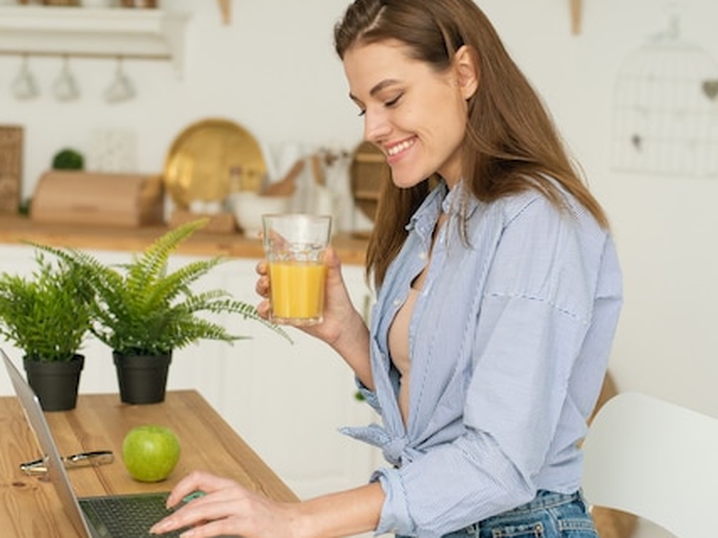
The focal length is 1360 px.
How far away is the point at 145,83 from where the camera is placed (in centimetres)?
483

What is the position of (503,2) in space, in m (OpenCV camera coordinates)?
(0.48, -0.89, 4.52)

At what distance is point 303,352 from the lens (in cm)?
421

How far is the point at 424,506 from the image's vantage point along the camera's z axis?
1558 mm

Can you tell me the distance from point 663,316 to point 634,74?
2.65ft

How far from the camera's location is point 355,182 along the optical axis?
468 cm

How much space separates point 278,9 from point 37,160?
1044 millimetres

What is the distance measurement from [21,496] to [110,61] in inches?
127

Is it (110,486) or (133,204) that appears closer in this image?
(110,486)

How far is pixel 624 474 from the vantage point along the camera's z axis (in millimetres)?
1891

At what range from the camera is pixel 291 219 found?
1.87 metres

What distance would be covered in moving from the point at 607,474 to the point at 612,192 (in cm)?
271

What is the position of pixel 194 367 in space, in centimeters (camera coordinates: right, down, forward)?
(-52, 31, 425)

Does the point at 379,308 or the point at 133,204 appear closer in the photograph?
the point at 379,308

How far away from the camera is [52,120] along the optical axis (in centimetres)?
489

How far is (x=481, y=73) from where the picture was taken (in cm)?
174

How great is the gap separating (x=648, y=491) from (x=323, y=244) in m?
0.56

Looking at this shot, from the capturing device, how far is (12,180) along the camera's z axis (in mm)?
4909

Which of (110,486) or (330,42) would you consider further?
(330,42)

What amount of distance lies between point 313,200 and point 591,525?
3014 millimetres

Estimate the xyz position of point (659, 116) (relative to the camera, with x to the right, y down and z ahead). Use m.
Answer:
(0.99, -0.50, 4.45)
